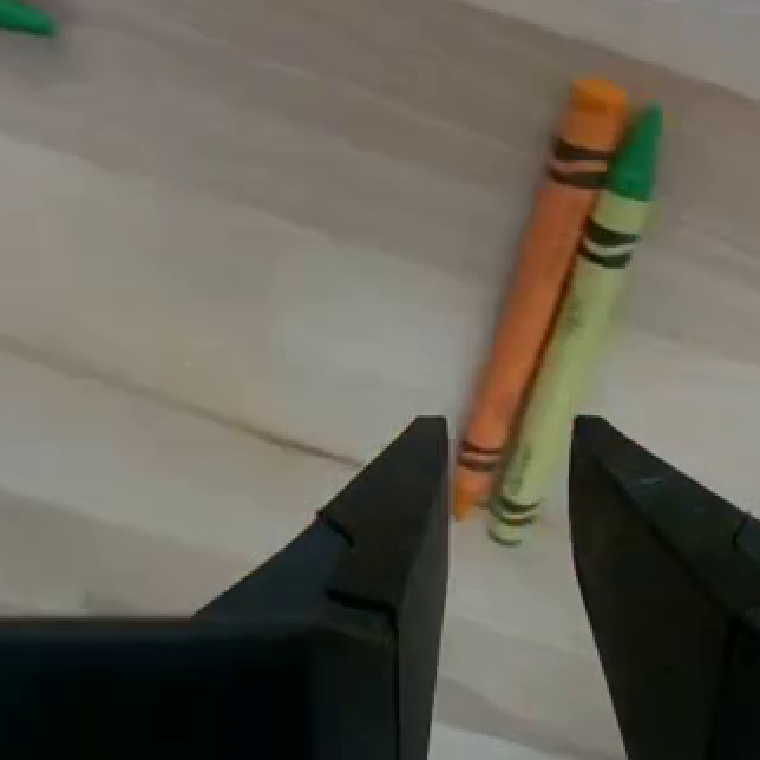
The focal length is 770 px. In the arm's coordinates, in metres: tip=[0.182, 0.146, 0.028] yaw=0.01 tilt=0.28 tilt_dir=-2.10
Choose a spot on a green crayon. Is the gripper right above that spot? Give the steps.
Green crayon: at (579, 315)
Going straight down, the gripper lands at: (545, 327)
Gap right in the picture ≈ 0.006 m
Gap up in the picture ≈ 0.004 m
Picture right, in the arm's axes = (cos(yaw), sin(yaw)) = (cos(0.01), sin(0.01)) = (1.000, 0.010)
Picture up, in the arm's axes = (-sin(yaw), cos(yaw)) = (-0.010, 1.000)
Move = gap right × picture right + gap up × picture up = 0.006 × (1.000, 0.010) + 0.004 × (-0.010, 1.000) = (0.006, 0.004) m
Target = tip + move = (0.182, 0.146) + (0.006, 0.004) = (0.188, 0.150) m
Length of the move = √(0.006² + 0.004²) = 0.007 m
Lined up (within 0.02 m)? 0.007 < 0.02, so yes
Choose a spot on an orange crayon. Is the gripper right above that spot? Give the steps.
Orange crayon: at (529, 286)
Going straight down, the gripper lands at: (545, 327)
Gap right in the picture ≈ -0.003 m
Gap up in the picture ≈ 0.008 m
Picture right, in the arm's axes = (cos(yaw), sin(yaw)) = (cos(0.01), sin(0.01)) = (1.000, 0.010)
Picture up, in the arm's axes = (-sin(yaw), cos(yaw)) = (-0.010, 1.000)
Move = gap right × picture right + gap up × picture up = -0.003 × (1.000, 0.010) + 0.008 × (-0.010, 1.000) = (-0.003, 0.008) m
Target = tip + move = (0.182, 0.146) + (-0.003, 0.008) = (0.179, 0.154) m
Length of the move = √((-0.003)² + 0.008²) = 0.009 m
Lined up (within 0.02 m)? 0.009 < 0.02, so yes
